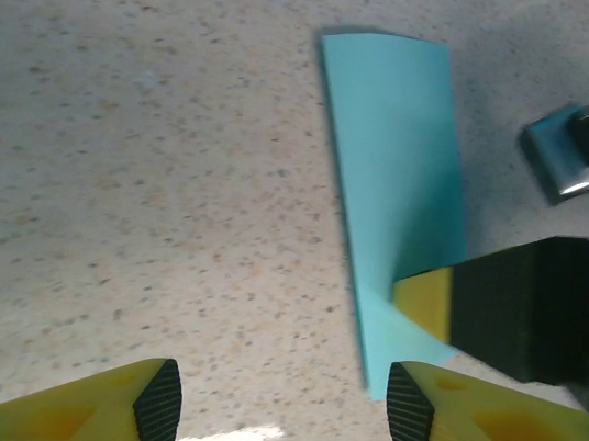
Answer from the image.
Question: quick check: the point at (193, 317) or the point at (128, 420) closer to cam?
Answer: the point at (128, 420)

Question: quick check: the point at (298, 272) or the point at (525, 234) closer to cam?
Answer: the point at (298, 272)

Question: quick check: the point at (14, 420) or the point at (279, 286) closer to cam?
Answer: the point at (14, 420)

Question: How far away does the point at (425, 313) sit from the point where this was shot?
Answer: 8.1 inches

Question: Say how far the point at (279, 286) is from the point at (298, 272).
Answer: 0.5 inches

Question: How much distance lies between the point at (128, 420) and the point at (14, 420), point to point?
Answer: 0.7 inches

